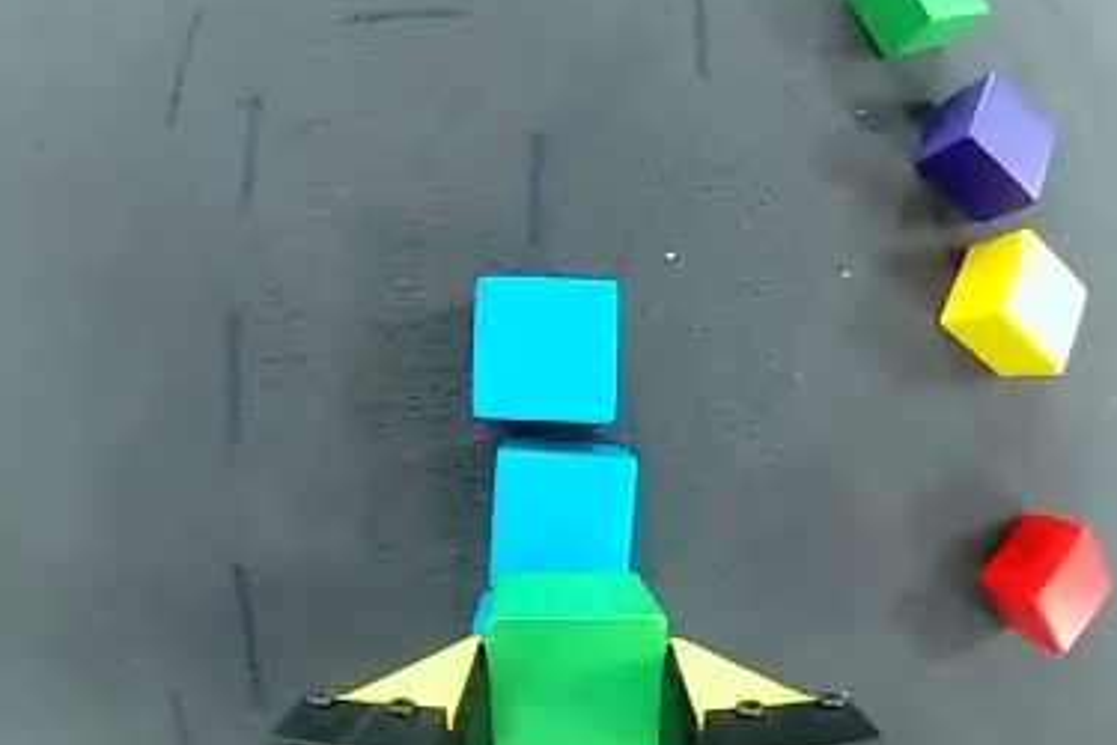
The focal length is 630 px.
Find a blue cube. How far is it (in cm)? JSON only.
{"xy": [540, 329], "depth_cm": 12.8}
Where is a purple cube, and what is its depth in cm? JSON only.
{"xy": [984, 156], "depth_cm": 13.5}
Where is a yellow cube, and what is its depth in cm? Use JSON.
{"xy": [1011, 308], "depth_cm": 13.4}
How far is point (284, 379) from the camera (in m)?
0.153
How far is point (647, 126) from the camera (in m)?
0.157
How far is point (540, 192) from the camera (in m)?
0.156
